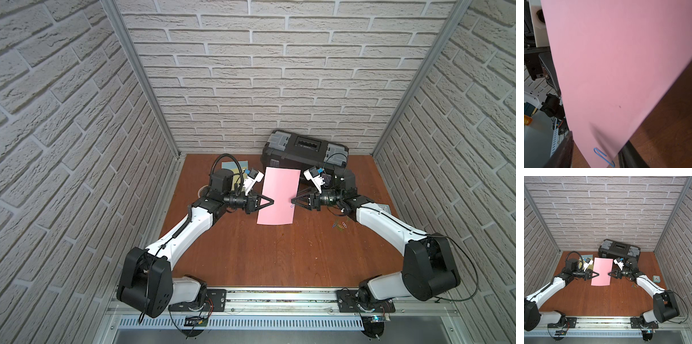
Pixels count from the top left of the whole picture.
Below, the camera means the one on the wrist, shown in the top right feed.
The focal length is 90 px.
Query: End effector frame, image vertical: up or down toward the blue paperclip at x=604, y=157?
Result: Camera frame says down.
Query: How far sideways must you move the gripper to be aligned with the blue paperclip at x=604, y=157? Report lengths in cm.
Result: Best guess: 0.9 centimeters to the right.
